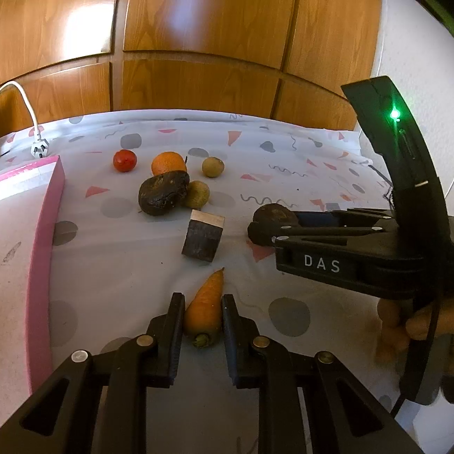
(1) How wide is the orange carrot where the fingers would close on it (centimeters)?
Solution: about 1.8 centimeters
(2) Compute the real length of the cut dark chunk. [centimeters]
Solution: about 3.2 centimeters
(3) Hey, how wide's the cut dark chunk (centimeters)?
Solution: about 2.2 centimeters
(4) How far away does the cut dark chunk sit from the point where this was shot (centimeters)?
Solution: about 13.6 centimeters
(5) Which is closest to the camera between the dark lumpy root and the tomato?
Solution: the dark lumpy root
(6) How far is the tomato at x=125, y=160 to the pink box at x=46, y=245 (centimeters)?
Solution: about 14.0 centimeters
